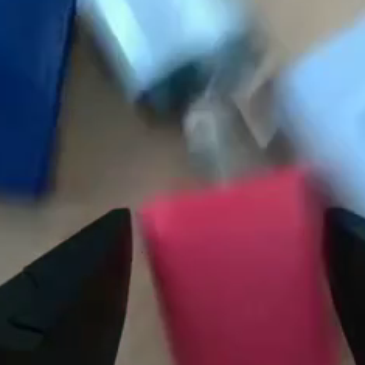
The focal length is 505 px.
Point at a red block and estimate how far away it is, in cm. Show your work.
Location: (244, 274)
Edges: (160, 306), (327, 267)
Size in the image = √((327 - 160)² + (306 - 267)²) = 171 px
True size ≈ 3.1 cm
Distance from the camera = focal length × true size / size in the image = 505 × 3.1 / 171 = 9.2 cm
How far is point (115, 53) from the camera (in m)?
0.100
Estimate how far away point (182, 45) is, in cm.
9.3
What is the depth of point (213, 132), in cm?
11.1
